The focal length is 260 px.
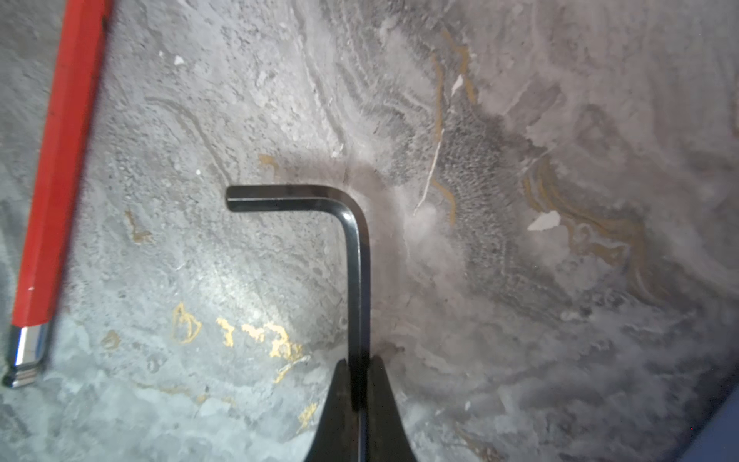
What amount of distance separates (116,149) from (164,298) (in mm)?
62

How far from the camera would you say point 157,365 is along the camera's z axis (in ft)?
0.37

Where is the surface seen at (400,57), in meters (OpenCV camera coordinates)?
(0.019, -0.062, 0.101)

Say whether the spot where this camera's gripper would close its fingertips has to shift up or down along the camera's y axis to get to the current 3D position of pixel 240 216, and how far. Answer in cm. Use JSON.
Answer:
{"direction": "up", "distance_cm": 5.4}

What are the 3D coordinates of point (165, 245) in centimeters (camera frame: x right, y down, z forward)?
(-7.9, 0.7, 10.9)

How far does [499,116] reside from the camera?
102 mm

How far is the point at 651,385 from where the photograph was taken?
0.11 metres

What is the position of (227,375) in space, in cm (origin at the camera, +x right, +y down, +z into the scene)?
(-5.4, 6.1, 11.3)

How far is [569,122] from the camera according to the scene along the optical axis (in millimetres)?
101

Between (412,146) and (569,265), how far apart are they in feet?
0.26

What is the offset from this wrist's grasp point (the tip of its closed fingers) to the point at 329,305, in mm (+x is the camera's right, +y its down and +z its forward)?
(-8, -19, 15)

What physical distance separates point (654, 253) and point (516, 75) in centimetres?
8.7

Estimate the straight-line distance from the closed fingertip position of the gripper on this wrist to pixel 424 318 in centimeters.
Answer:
3.7

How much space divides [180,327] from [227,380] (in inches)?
1.17

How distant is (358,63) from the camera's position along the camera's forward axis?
0.10 metres

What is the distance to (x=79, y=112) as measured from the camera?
10.0cm

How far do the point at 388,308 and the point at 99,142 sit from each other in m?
0.14

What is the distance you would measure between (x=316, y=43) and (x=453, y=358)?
133 mm

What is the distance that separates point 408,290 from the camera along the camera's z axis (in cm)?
10.8

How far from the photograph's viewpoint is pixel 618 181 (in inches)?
4.02

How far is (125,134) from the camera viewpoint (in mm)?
106

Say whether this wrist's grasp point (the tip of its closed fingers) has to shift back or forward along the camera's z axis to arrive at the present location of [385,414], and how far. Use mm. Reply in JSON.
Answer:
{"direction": "back", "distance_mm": 27}
